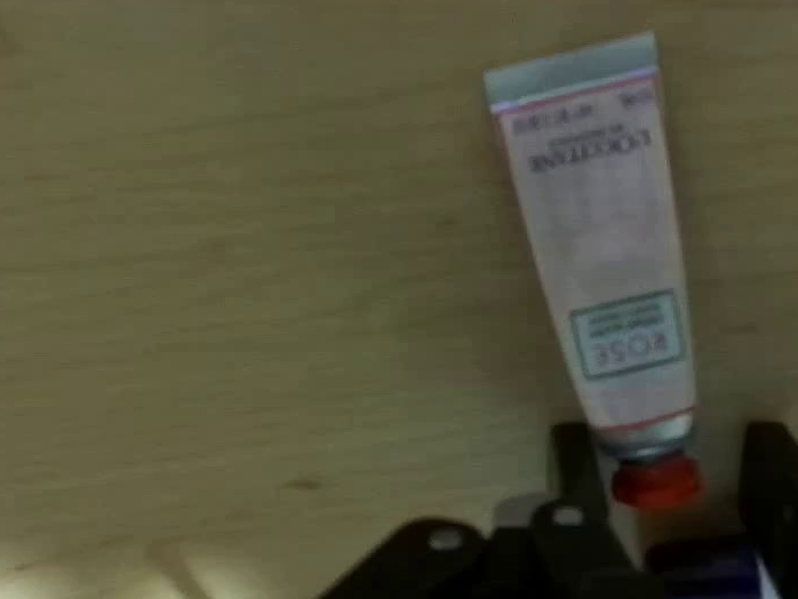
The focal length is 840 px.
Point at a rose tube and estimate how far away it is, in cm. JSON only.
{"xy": [599, 238], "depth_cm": 15.0}
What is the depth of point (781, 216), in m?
0.16
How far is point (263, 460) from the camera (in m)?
0.17
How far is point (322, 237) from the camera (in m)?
0.16
